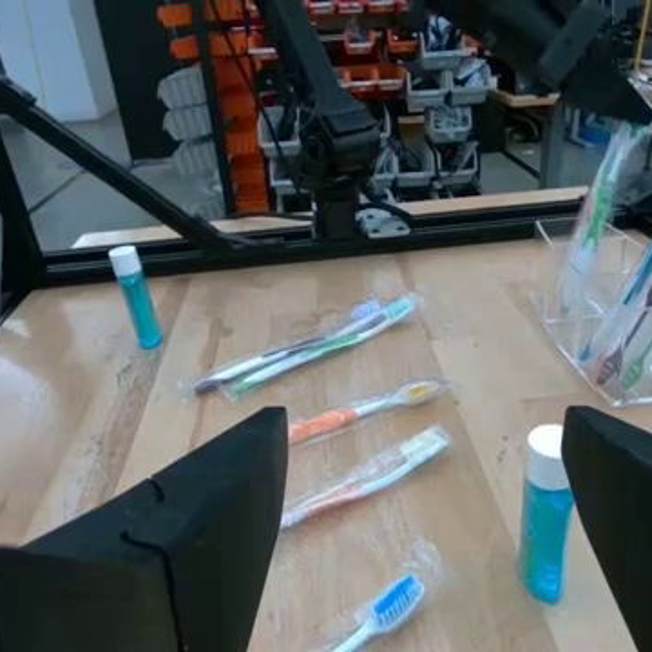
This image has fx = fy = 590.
depth from camera for the toothbrush at pixel (395, 604)
A rough figure will do. Don't use digits. twenty-nine centimetres
Point the gripper at the toothbrush at pixel (395, 604): going by the camera picture, up or down? down
